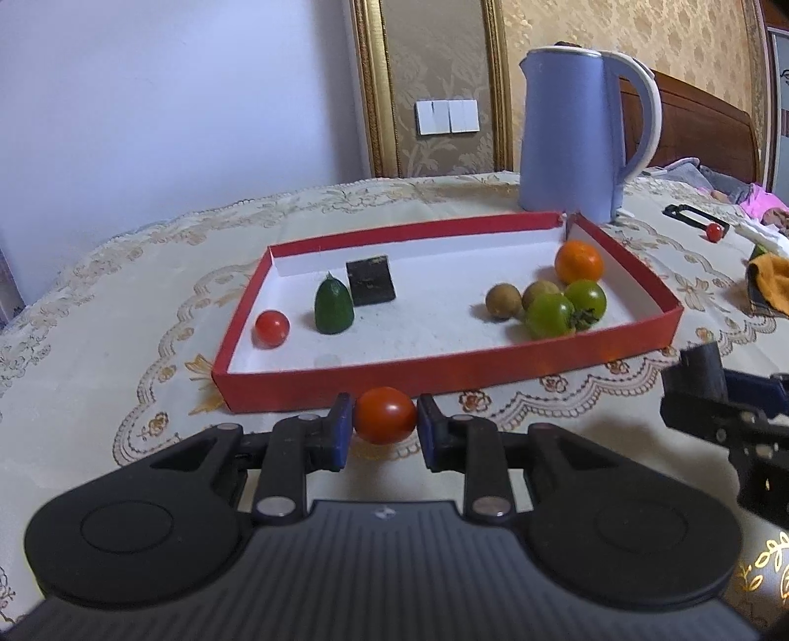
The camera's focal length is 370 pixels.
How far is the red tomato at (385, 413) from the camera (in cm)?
14.4
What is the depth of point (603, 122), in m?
0.35
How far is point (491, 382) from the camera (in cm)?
20.7
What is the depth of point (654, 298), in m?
0.23
